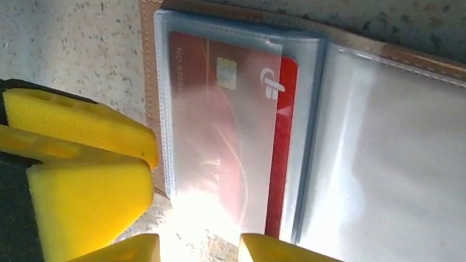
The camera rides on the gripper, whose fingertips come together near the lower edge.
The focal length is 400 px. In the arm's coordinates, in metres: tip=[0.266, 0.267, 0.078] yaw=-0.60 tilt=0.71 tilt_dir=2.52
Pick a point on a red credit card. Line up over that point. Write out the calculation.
Red credit card: pixel (234, 92)
Where the gripper would land: (307, 156)
Error right in the image ≈ -0.029 m
Error up in the image ≈ 0.016 m
Image right, in the arm's axes = (cos(yaw), sin(yaw)) = (cos(-0.60), sin(-0.60)) = (0.825, -0.565)
Image up, in the arm's axes = (-sin(yaw), cos(yaw)) = (0.565, 0.825)
Move = error right * image right + error up * image up = -0.029 * (0.825, -0.565) + 0.016 * (0.565, 0.825) = (-0.015, 0.030) m
Target = tip + move = (0.266, 0.267) + (-0.015, 0.030) = (0.251, 0.297) m
Length of the move = sqrt((-0.015)^2 + 0.030^2) = 0.034 m
Already lined up (within 0.02 m)? 0.034 >= 0.02, so no
